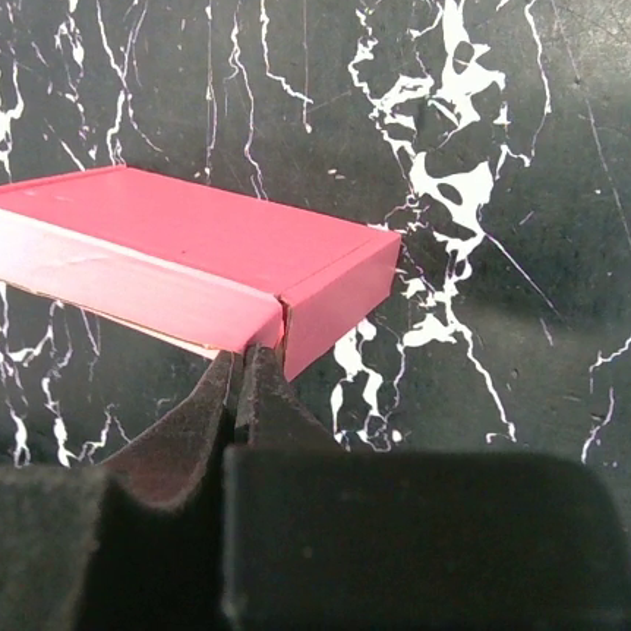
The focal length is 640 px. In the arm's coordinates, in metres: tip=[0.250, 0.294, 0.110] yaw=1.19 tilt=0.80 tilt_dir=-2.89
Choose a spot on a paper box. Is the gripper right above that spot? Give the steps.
Paper box: pixel (227, 271)
Spot straight below the gripper: (313, 321)
Error right in the picture ~ -0.019 m
Error up in the picture ~ 0.015 m
Picture right, in the arm's axes = (cos(yaw), sin(yaw)) = (cos(1.19), sin(1.19)) = (0.372, 0.928)
Picture up, in the arm's axes = (-sin(yaw), cos(yaw)) = (-0.928, 0.372)
Move = error right * picture right + error up * picture up = -0.019 * (0.372, 0.928) + 0.015 * (-0.928, 0.372) = (-0.021, -0.012) m
Goal = tip + move = (0.250, 0.294) + (-0.021, -0.012) = (0.229, 0.282) m
Distance to move = sqrt((-0.021)**2 + (-0.012)**2) = 0.024 m
Lined up (within 0.02 m)? 0.024 >= 0.02, so no
